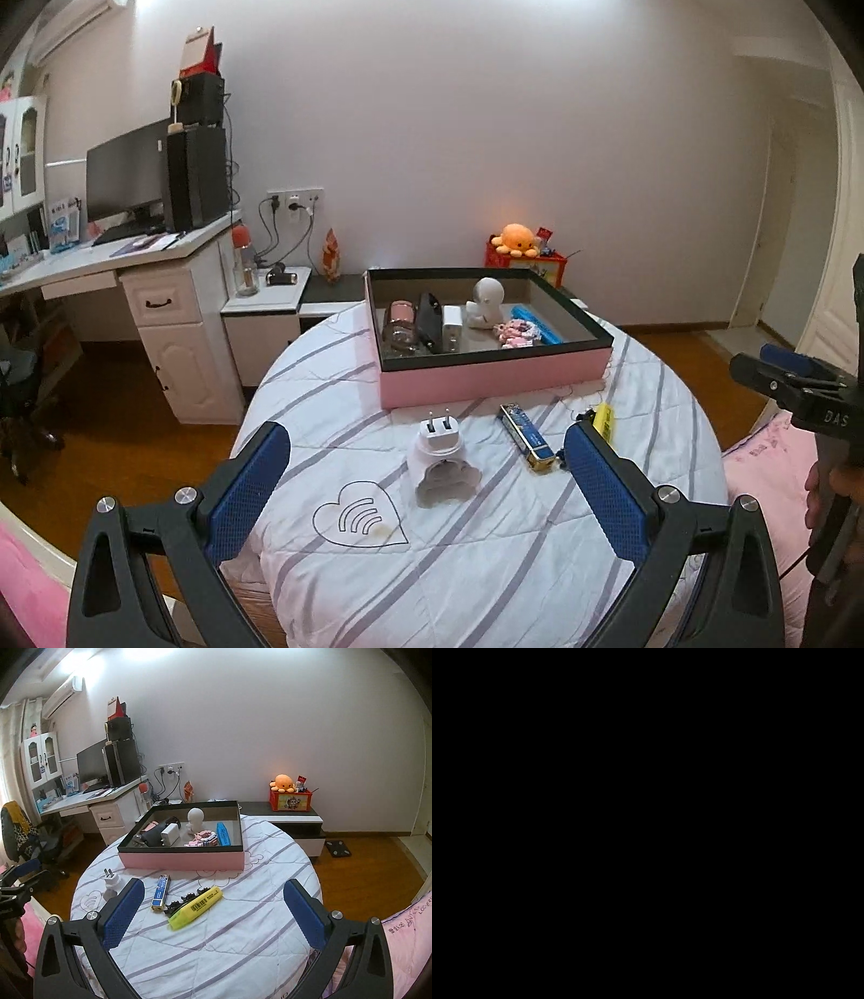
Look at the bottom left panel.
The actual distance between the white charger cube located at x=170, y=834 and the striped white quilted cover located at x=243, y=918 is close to 27 centimeters.
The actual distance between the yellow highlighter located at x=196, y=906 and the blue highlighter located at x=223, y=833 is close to 21 centimeters.
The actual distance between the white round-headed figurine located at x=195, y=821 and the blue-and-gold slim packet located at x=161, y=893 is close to 21 centimeters.
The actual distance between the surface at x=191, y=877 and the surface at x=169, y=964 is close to 18 centimeters.
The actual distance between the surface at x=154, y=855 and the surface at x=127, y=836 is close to 11 centimeters.
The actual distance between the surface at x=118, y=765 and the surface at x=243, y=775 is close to 103 centimeters.
